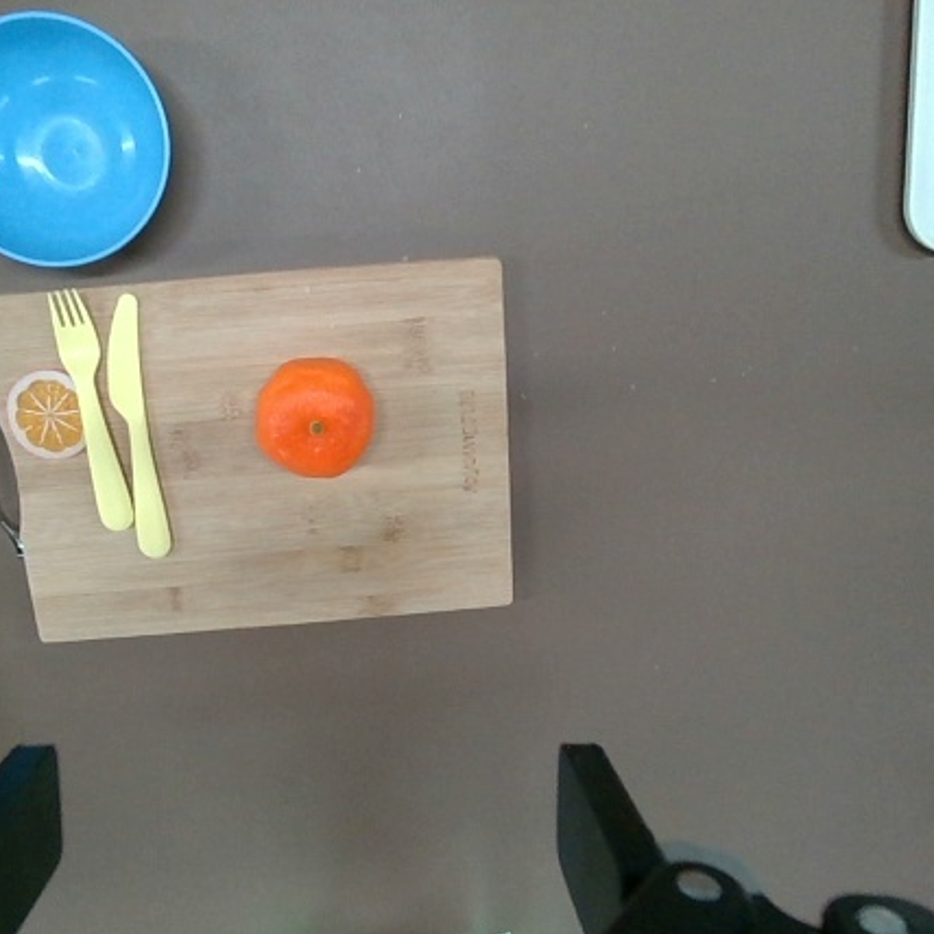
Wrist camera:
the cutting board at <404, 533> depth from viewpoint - 0.575 metres.
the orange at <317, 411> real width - 0.070 metres.
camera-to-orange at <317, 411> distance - 0.492 metres.
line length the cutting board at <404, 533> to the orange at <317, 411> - 0.127 metres.
